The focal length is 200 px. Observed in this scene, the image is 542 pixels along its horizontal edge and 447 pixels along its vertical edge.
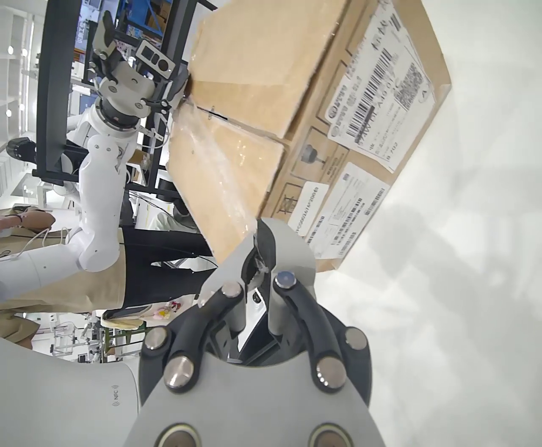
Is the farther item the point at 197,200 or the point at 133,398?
the point at 133,398

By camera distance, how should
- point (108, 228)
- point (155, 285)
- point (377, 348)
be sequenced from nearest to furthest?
point (377, 348)
point (108, 228)
point (155, 285)

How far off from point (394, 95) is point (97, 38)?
1.246 feet

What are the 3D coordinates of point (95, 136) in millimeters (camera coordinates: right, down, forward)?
(-331, -165, 367)

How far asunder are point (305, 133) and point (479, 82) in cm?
19.1

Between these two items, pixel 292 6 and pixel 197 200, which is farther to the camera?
pixel 197 200

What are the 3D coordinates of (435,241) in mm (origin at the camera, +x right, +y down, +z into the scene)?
(166, 17, 199)

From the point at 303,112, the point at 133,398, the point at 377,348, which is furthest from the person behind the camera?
the point at 133,398

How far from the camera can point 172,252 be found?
0.972m

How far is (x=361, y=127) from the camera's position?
0.157 meters

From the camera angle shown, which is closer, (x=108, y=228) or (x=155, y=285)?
(x=108, y=228)

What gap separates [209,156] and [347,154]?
0.142 m

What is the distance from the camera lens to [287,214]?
0.557 feet

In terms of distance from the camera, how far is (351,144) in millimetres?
162

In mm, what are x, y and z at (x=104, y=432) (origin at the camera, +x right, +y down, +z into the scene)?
(-271, 340, 301)

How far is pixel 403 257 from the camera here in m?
0.220

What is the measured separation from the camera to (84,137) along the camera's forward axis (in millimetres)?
374

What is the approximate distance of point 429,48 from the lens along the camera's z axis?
147 mm

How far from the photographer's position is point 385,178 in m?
0.216

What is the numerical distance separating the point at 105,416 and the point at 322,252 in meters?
0.457

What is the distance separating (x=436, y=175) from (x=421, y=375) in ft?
0.670

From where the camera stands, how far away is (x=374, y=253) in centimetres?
24.4

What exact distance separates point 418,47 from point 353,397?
0.721 ft
